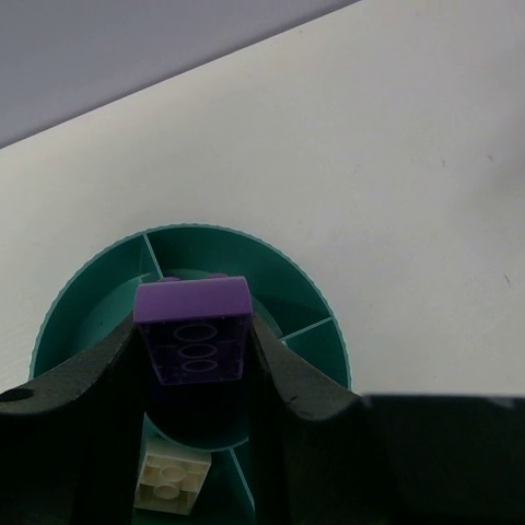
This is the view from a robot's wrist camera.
Question: Robot, how far are your fingertips from the bowl at x=85, y=312? In centimetres, please. Return JSON.
Answer: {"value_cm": 11.2}

Question: Robot, how far are your fingertips from the cream brick at x=174, y=481? In centimetres, please. Return JSON.
Answer: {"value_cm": 10.3}

Question: Robot, how far are your fingertips from the purple brick at x=193, y=310? In centimetres, please. Return JSON.
Answer: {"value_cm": 3.2}

